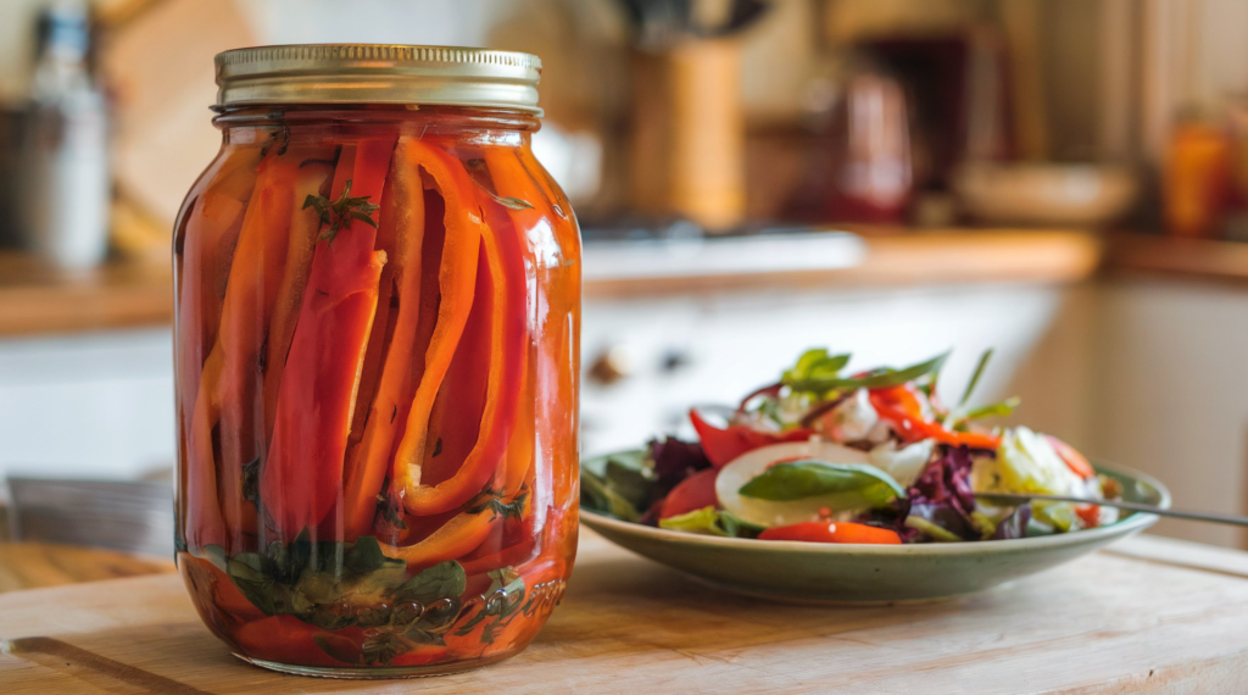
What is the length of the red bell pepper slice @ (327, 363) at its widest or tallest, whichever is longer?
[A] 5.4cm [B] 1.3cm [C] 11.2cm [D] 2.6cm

C

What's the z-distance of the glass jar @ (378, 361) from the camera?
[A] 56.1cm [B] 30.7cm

A

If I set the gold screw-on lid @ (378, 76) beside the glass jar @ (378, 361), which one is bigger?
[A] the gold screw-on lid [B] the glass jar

B

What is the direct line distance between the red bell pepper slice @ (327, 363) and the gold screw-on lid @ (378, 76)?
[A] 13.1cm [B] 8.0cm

B

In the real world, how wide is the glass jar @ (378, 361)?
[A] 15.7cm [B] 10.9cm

B

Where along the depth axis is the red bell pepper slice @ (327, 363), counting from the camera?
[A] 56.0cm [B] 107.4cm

A

